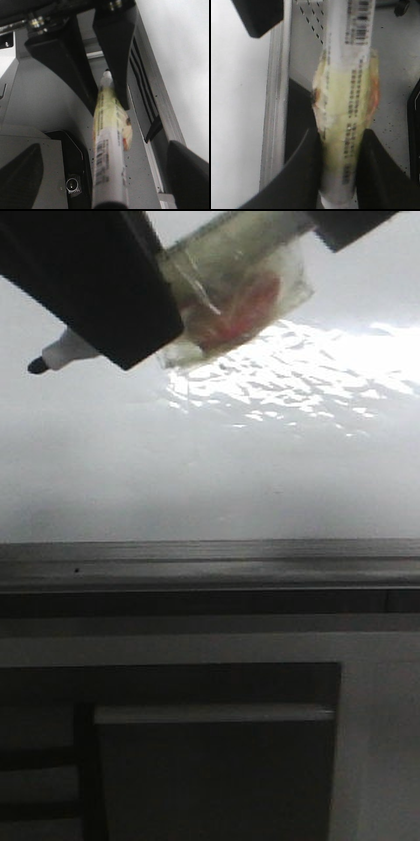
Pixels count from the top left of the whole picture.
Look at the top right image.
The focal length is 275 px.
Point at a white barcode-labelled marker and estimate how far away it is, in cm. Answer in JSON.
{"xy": [349, 60], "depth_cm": 9.1}
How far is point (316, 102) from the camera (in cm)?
10.7
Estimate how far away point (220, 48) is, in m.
0.225
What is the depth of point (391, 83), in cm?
106.5
